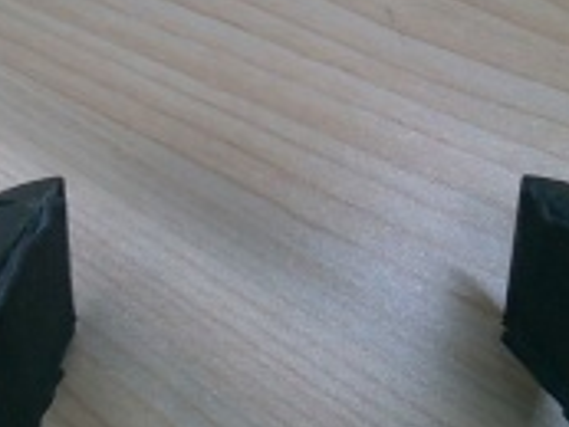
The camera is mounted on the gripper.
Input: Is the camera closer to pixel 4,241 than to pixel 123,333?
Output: yes
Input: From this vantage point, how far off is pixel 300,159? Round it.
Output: roughly 12 cm
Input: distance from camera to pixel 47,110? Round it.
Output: roughly 12 cm
